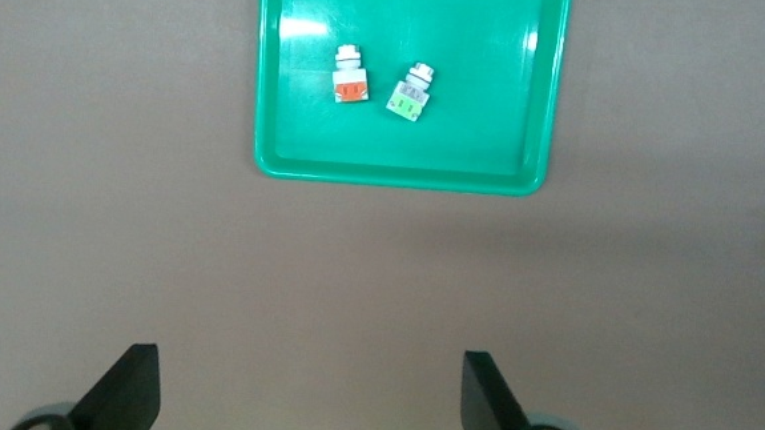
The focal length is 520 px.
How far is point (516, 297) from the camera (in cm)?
65.0
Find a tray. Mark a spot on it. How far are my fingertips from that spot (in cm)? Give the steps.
Where the fingertips would meet: pixel (311, 380), depth ≈ 16.4 cm
Tray: pixel (486, 113), depth ≈ 60.5 cm
Forward = object depth − fingertip depth = 60.5 − 16.4 = 44.1 cm
Right of the fingertips ≈ 17.8 cm
Down from the fingertips ≈ -14.6 cm
Total distance = √(forward² + right² + down²) = √(44.1² + 17.8² + (-14.6)²) = 49.7 cm
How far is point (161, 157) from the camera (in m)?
0.630
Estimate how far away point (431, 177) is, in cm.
60.9
